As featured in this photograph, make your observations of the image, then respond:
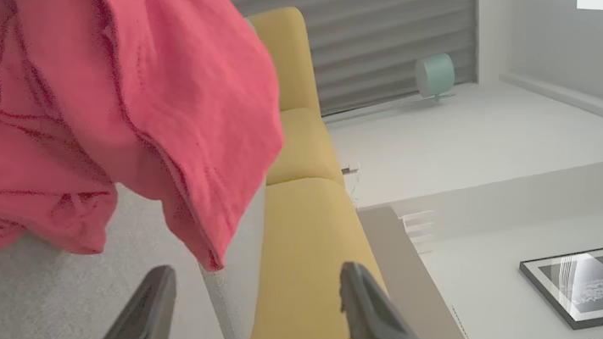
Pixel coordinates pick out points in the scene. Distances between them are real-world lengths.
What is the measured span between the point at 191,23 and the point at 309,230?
3.852 ft

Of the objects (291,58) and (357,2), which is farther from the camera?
(357,2)

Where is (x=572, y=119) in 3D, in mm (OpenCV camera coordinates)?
(1631, -291, 2737)

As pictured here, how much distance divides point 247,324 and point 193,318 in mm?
423

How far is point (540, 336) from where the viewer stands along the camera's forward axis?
149.7 centimetres

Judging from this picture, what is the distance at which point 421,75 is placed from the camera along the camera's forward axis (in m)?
3.422

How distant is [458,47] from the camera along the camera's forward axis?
3871mm

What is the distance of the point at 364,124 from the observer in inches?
133.89

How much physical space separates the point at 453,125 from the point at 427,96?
0.518 m

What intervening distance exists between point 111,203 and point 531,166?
92.73 inches

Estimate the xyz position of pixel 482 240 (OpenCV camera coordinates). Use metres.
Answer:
(0.898, 0.358, 2.139)

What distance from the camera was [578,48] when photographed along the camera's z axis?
10.097ft

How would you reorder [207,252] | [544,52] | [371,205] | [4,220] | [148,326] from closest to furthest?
1. [148,326]
2. [4,220]
3. [207,252]
4. [371,205]
5. [544,52]

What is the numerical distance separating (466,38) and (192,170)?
4.106 metres

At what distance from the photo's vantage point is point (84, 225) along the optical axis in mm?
175

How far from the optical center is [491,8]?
3731 mm

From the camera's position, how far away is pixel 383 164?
8.422ft

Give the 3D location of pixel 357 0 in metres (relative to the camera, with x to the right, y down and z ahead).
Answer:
(0.434, -1.340, 3.655)

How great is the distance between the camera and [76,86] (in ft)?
0.455

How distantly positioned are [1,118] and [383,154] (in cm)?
265.7

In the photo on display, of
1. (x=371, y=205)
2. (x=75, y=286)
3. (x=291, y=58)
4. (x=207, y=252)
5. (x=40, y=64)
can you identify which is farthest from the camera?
(x=291, y=58)

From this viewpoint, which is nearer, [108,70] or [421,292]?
[108,70]

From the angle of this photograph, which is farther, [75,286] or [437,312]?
[437,312]
